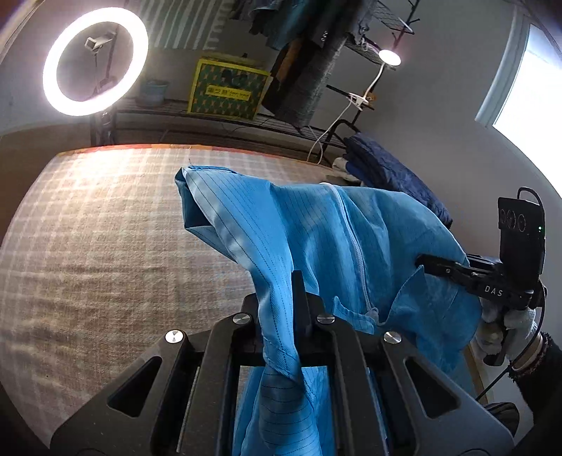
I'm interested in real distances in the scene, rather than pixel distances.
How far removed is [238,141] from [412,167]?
45.31 inches

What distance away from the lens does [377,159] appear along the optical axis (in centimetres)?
48.5

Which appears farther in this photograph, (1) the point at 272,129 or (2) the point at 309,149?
(2) the point at 309,149

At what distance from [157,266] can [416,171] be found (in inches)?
57.81

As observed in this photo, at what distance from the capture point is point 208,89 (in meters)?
0.776

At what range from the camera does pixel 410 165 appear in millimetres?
1233

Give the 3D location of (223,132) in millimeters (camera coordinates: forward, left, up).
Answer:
(1211, 352, 556)

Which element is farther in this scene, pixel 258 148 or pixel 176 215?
pixel 258 148

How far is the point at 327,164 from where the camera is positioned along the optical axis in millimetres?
1450

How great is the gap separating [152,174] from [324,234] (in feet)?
1.231

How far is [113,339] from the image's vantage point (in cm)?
15.9

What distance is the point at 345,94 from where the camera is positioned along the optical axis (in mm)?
957

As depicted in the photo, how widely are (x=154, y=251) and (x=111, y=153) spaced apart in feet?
1.077

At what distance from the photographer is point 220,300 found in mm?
253

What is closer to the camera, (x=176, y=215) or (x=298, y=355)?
(x=298, y=355)

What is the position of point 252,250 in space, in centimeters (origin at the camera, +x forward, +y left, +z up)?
(8.6, 1.2, -1.1)

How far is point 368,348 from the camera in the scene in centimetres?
6.6

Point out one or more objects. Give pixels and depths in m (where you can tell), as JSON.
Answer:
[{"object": "wide bench", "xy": [88, 225]}, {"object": "lit ring light", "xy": [95, 61]}, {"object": "clip lamp", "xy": [389, 57], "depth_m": 0.669}, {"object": "light blue pinstriped garment", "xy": [316, 228], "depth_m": 0.157}]
